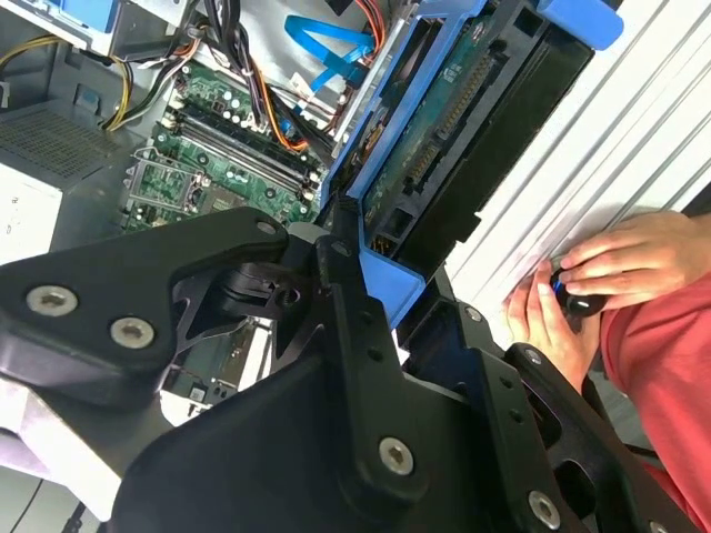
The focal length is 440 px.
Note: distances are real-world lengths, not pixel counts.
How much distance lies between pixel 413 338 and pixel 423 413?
2.00 inches

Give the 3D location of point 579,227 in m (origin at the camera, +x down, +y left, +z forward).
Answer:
(-0.042, -0.259, 0.503)

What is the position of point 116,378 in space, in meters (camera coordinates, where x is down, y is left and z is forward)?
(0.017, 0.035, 0.064)

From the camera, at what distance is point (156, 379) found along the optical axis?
6.8 cm

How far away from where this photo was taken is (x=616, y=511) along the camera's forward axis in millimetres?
85

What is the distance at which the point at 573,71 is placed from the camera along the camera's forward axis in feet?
0.342

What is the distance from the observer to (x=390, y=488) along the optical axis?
61 millimetres

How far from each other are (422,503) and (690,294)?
29.77 inches

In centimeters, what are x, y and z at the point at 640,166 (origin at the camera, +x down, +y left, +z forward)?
(-10.5, -30.8, 46.8)

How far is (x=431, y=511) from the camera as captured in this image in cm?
6.8

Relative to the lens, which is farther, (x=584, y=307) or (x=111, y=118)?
(x=584, y=307)

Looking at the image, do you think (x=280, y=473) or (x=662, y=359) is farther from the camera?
(x=662, y=359)

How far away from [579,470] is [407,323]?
0.060m

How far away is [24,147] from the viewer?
33.3cm

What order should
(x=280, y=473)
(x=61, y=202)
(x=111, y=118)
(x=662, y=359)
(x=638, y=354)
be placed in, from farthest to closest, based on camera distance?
(x=638, y=354)
(x=662, y=359)
(x=111, y=118)
(x=61, y=202)
(x=280, y=473)

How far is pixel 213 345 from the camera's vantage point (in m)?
0.482

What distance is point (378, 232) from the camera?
132 millimetres

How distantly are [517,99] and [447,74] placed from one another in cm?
2.7

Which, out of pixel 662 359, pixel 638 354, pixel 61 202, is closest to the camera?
pixel 61 202

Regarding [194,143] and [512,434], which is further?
[194,143]

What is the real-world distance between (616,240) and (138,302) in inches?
19.47

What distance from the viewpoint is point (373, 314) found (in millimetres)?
96

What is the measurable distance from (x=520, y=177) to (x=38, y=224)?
0.447 metres
